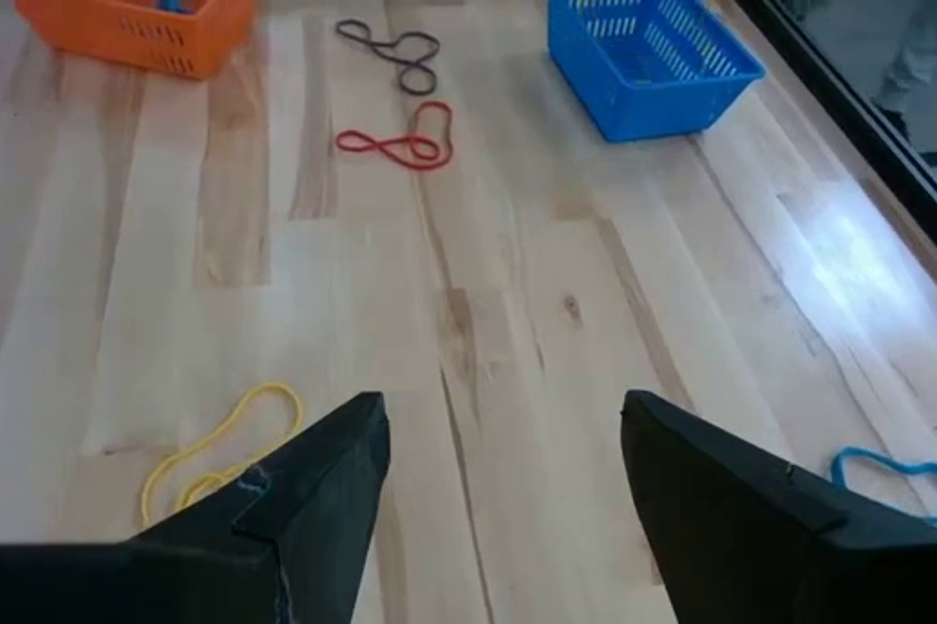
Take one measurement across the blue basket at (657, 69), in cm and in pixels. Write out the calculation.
True size ≈ 14.4 cm
Opposite edges: (561, 70), (762, 70)
Apparent size = 762 - 561 = 201 px
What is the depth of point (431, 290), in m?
0.345
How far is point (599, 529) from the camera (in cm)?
27.6
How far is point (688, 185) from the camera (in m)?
0.418
